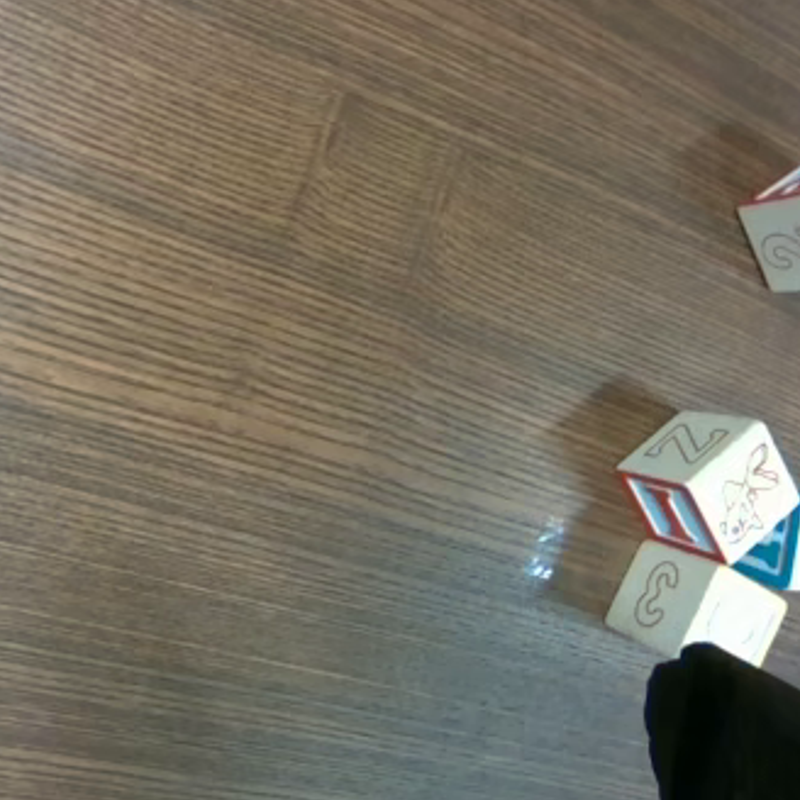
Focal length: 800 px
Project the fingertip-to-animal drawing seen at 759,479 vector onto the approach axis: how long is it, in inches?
4.5
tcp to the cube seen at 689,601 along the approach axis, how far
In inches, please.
4.0
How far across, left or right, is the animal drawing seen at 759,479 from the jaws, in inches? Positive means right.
+5.1
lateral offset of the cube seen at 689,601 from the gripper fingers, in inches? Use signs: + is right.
+4.4
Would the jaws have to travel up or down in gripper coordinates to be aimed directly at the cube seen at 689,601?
down
